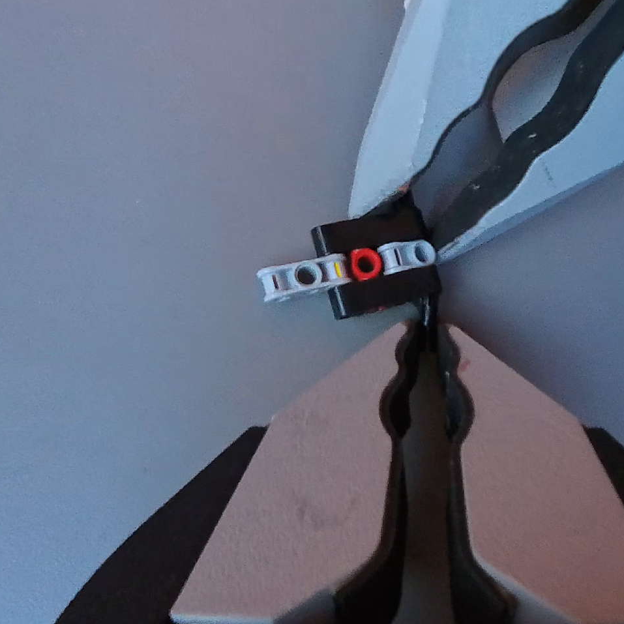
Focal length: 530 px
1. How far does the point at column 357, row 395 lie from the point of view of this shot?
10.3 centimeters.
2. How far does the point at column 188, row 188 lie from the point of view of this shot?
14.8 centimeters.
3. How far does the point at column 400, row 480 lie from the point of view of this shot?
8.2 centimeters.
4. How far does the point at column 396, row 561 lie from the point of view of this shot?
7.1 centimeters.
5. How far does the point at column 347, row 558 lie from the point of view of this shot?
6.9 centimeters.
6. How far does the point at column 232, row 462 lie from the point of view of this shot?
9.0 centimeters.
